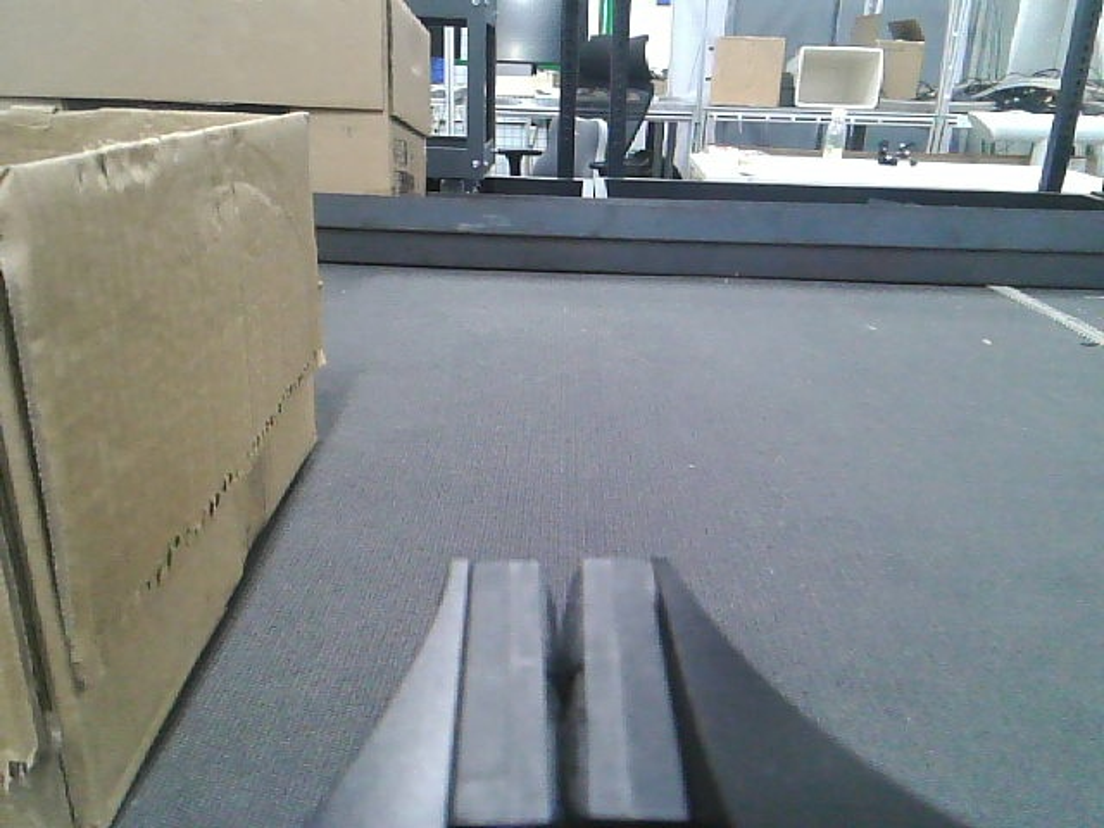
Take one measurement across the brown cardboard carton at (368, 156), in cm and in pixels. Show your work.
True span ≈ 8.5 cm
Edge pixels: (368, 112), (368, 194)
Apparent span = 194 - 112 = 82 px
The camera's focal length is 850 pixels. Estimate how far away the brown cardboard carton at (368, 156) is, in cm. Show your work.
Depth = focal length · true span / apparent span = 850 · 8.5 / 82 = 88.1 cm
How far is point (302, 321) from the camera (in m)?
0.474
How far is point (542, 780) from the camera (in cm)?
7.6
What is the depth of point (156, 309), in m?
0.282
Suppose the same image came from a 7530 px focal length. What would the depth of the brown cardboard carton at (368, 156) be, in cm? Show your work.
Depth = focal length · true span / apparent span = 7530 · 8.5 / 82 = 780.5 cm
